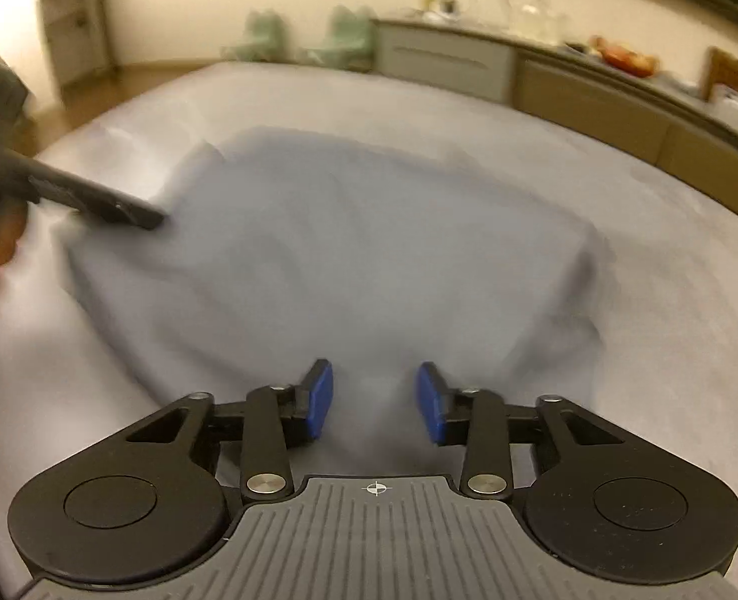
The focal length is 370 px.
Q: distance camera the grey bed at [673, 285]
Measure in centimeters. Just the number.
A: 21.6
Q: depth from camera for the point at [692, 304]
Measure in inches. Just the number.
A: 7.9
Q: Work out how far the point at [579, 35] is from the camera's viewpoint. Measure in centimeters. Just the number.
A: 104.7
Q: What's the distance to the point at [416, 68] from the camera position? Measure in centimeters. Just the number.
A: 129.1
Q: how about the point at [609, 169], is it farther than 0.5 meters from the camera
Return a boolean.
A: false
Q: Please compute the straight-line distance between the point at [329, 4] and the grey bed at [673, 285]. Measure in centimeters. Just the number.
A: 215.2
